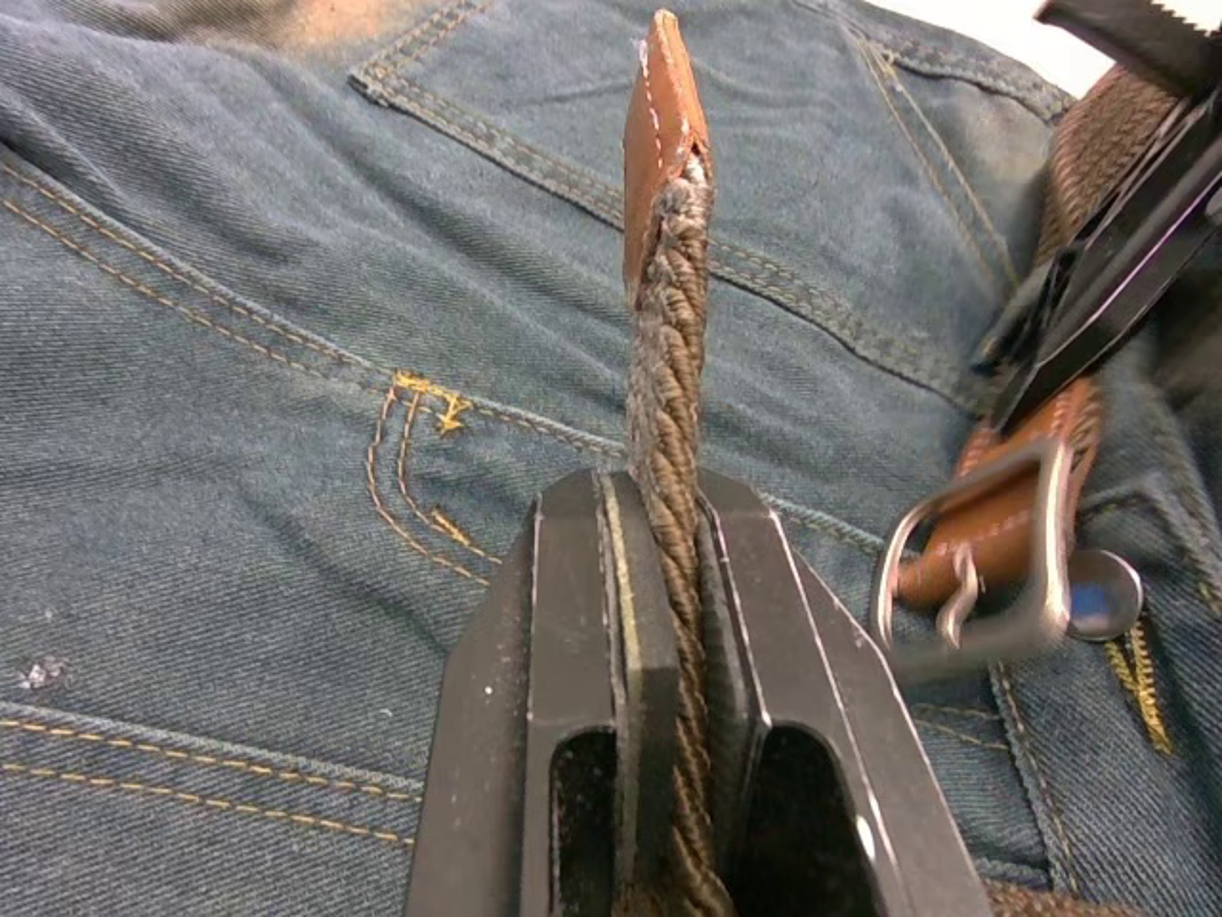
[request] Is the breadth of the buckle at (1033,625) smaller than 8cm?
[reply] Yes
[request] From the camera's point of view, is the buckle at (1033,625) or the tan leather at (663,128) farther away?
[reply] The buckle
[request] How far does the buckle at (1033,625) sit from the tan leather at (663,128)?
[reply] ~9.8cm
